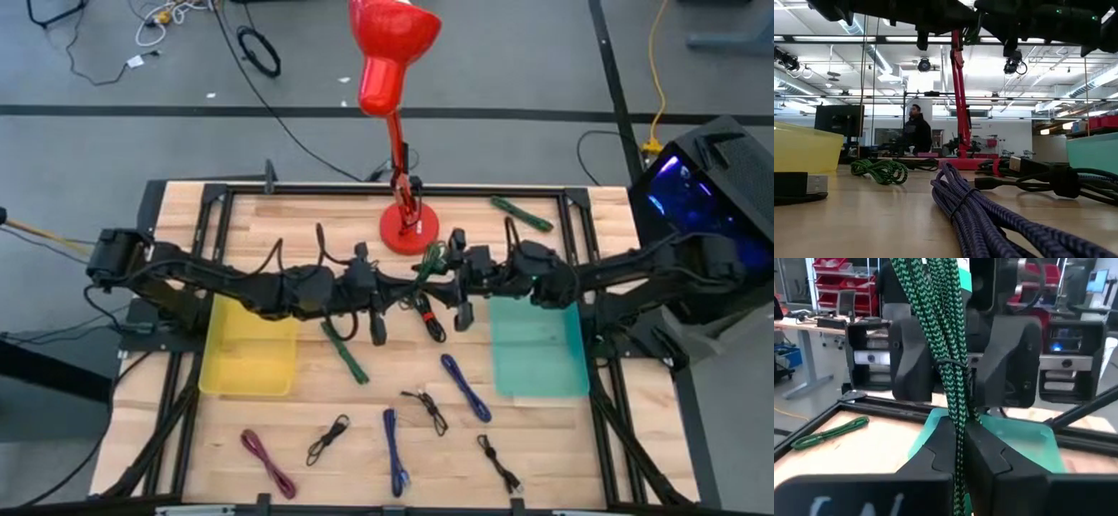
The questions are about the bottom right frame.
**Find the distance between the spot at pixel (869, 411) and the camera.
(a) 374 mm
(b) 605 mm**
b

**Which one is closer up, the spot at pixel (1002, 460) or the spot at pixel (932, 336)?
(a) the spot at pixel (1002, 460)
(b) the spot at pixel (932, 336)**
a

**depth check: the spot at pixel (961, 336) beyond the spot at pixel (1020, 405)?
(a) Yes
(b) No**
b

